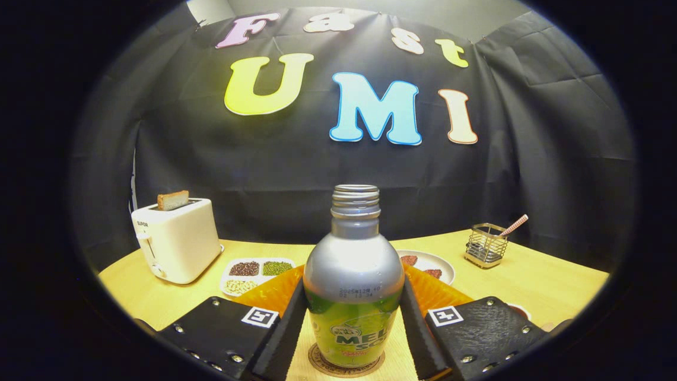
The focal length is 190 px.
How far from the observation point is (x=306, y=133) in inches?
21.00

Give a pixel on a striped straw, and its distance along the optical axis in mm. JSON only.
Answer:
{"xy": [514, 225], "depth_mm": 243}

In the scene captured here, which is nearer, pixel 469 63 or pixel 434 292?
pixel 434 292

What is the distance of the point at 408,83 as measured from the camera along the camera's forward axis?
57.7cm

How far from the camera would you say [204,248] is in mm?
306

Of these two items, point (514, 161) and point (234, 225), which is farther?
point (514, 161)

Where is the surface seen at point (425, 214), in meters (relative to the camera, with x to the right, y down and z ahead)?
(0.297, 0.096, 0.615)

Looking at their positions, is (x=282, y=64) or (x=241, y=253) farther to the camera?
(x=282, y=64)

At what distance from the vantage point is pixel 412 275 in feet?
0.372

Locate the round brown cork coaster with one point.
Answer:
(348, 372)

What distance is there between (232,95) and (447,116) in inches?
30.31

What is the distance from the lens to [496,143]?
2.199 ft

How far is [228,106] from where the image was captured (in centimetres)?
48.1

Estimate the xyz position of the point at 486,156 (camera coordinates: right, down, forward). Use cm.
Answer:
(64.3, -17.3, 66.2)

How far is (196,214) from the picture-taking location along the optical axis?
296 mm

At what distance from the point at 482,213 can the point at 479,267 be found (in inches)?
20.51

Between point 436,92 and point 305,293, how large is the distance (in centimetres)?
82.2

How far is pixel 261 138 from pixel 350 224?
0.510m

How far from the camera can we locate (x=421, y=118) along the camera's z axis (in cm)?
59.2
